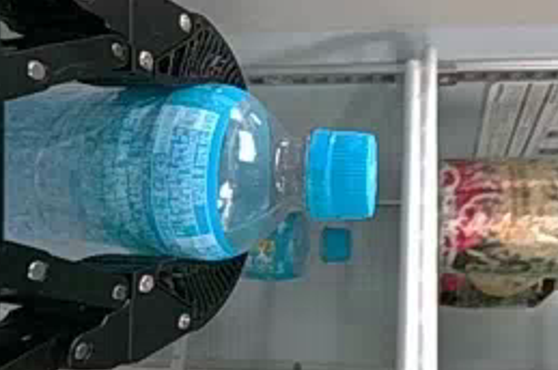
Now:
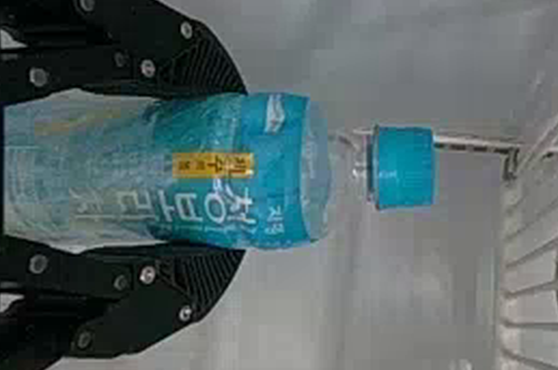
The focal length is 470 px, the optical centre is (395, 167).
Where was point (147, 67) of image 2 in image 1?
moved
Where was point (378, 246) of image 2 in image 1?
[362, 264]
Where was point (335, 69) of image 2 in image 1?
hidden
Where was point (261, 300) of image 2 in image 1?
[297, 300]
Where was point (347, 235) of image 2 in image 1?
hidden
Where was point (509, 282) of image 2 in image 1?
hidden
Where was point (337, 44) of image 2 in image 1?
hidden
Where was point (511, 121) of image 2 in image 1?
hidden
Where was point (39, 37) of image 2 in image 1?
on the gripper
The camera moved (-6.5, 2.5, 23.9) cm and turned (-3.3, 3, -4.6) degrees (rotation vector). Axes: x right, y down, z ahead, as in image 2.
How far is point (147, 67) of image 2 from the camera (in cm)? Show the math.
Same point in image 1: it moved, so can't triangulate
Depth by eye ≈ 13.5 cm
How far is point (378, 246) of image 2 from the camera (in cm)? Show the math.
Same point in image 1: (362, 264)
Lens distortion: small
With the camera's turn undone = (362, 264) rotated by (3.3, -3, 4.6) degrees = (331, 233)
Shift in x = 331 - 378 = -47 px
Pixels from centre = 331 - 395 = -64 px
Depth = (focal length × move right - pixels from centre × move ahead) / shift = (470 × (-6.5) - (-64) × 23.9) / (-47) = (-3055 - (-1529.6)) / (-47) = -1525.4 / (-47) = 32.5 cm
